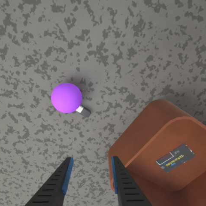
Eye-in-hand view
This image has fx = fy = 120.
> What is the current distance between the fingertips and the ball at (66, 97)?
11.9 cm.
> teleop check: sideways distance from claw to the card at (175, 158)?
20.2 cm right.
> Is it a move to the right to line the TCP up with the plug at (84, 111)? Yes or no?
No.
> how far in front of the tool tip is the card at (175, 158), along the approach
15.9 cm.
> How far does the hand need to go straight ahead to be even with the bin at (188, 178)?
16.1 cm.
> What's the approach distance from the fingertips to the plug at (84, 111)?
15.0 cm.
